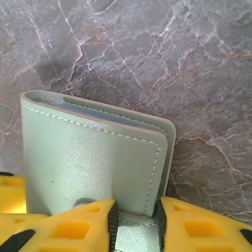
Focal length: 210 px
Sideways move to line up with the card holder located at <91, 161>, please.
1.9 cm left.
